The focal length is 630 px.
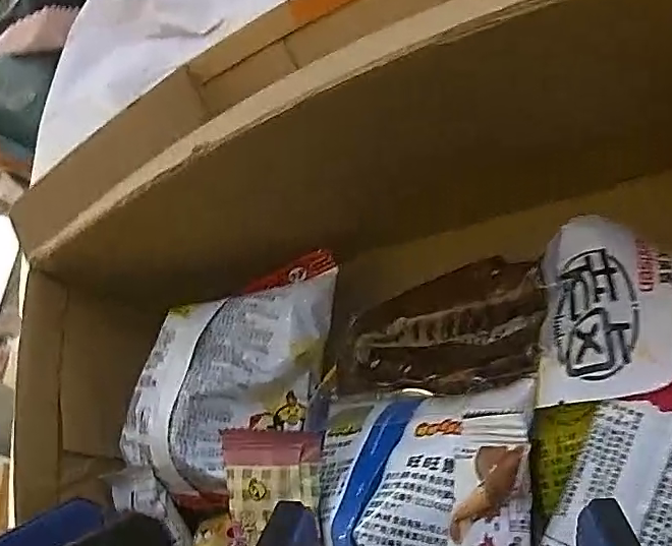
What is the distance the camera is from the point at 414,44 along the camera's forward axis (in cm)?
15.3

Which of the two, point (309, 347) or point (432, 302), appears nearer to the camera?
point (432, 302)

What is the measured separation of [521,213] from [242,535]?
0.155 metres

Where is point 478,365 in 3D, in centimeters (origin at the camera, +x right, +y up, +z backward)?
(4.2, -2.7, -18.2)

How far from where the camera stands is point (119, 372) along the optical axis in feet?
0.930

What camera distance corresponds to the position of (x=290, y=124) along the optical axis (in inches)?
7.18

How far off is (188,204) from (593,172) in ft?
0.469

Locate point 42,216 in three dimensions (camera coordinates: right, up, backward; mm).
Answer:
(-141, 30, -276)

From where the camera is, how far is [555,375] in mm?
157

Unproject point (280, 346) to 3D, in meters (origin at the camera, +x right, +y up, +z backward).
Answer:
(-0.021, -0.027, -0.238)

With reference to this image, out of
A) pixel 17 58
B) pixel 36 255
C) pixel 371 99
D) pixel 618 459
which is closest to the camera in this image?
pixel 618 459

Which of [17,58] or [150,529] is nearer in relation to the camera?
[150,529]

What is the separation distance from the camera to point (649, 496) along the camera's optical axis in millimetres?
128

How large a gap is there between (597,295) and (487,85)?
0.066m

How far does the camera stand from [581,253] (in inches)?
6.96

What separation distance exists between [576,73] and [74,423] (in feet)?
0.779

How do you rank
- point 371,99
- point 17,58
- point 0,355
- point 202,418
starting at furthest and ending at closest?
1. point 0,355
2. point 17,58
3. point 202,418
4. point 371,99

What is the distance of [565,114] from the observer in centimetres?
17.6

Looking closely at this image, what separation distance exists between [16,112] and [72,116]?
61 mm

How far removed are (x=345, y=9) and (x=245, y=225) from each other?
0.161 metres

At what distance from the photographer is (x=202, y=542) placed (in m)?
0.228

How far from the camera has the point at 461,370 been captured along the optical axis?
0.185m

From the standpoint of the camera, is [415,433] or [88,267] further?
[88,267]
